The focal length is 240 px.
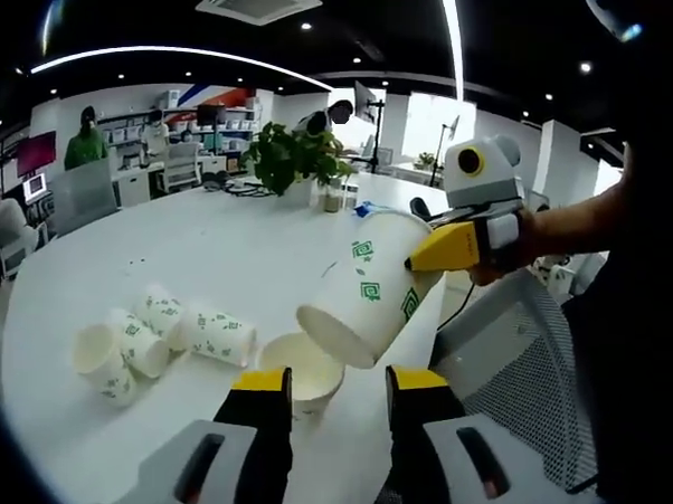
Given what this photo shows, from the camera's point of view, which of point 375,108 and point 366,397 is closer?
point 366,397

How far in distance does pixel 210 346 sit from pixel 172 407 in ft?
0.310

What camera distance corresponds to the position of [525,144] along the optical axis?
3.677 metres

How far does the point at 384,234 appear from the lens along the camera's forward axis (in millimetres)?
132

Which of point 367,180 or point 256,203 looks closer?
point 256,203

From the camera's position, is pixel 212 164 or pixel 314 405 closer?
pixel 314 405

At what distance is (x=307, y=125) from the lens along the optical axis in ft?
6.272

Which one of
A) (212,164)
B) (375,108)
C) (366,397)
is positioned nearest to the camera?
(366,397)

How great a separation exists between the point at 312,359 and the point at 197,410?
15.7 centimetres

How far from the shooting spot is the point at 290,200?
83.8 cm

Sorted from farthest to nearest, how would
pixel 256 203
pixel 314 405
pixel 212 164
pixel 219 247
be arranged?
pixel 212 164 → pixel 256 203 → pixel 219 247 → pixel 314 405

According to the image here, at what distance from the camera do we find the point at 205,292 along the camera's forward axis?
0.365 metres

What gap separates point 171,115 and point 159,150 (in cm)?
171.1

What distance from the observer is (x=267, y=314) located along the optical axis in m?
0.345

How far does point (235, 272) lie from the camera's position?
0.435 metres

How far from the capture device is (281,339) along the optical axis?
192 mm

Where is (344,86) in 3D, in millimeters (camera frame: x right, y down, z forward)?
(216, -4294, 5057)

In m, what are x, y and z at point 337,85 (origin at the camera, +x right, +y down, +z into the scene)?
(0.014, -4.363, 5.091)

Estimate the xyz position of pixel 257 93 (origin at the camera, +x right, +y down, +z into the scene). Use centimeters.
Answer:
(-217.0, -439.4, 520.8)

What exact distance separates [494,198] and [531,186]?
5793 millimetres

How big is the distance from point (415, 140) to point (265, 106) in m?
4.185

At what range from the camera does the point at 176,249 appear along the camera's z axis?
478mm

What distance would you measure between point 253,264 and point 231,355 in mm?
263
